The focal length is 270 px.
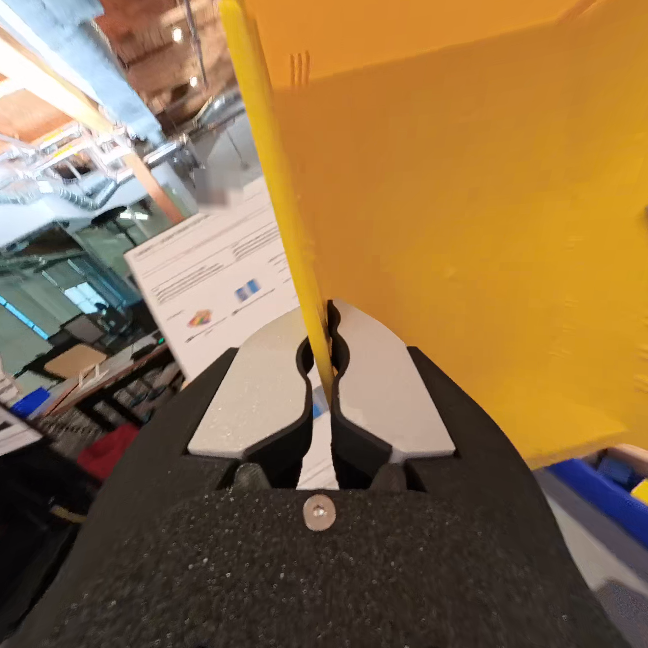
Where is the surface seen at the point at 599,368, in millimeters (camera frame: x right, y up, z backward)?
(203, -33, -201)

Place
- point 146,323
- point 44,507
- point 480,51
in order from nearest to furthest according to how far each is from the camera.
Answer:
point 480,51
point 44,507
point 146,323

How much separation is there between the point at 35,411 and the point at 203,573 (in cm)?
326.5

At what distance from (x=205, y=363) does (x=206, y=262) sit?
155 millimetres

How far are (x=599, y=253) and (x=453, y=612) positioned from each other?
0.240 metres

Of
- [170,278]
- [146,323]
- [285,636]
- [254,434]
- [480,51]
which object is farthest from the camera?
[146,323]

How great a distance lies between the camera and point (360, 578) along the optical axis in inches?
1.63

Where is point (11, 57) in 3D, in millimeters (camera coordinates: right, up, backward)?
(-2340, 2001, -2039)

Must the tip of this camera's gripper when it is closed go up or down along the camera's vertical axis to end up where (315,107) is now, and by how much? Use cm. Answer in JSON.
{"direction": "up", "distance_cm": 11.7}

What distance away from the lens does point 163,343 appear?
82.23 inches

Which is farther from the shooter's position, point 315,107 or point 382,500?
point 315,107

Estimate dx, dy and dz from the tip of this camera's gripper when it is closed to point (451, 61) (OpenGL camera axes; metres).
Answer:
(0.076, 0.144, -0.016)

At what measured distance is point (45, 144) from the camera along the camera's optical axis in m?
3.493

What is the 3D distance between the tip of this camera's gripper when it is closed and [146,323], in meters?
3.378

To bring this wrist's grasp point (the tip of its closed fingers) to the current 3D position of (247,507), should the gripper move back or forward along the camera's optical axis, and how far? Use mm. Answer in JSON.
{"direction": "back", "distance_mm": 94}

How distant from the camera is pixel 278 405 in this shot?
0.243ft

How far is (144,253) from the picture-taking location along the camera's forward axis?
0.426m

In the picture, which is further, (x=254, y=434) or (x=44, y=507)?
(x=44, y=507)

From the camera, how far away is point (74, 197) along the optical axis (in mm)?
4092

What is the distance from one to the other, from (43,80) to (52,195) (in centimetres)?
220.3

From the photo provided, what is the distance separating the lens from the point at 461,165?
7.00 inches

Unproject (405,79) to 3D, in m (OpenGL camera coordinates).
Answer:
(0.048, 0.144, -0.160)

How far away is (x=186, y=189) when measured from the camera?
4.831 meters

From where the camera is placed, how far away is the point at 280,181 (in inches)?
3.20

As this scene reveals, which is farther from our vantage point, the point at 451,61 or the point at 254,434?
the point at 451,61

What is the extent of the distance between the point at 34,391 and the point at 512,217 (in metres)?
3.468

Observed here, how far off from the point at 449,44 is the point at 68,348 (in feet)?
9.352
